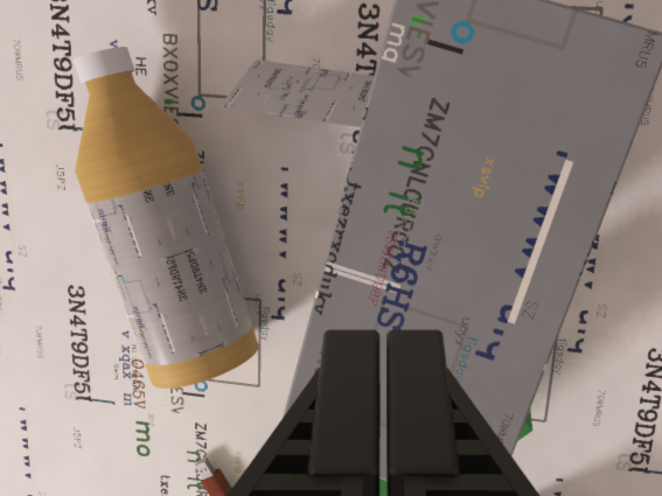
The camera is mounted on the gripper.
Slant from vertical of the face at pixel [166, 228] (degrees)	57°
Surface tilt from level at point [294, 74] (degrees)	68°
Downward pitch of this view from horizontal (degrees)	71°
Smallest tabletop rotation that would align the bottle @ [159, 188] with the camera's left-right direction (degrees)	74°
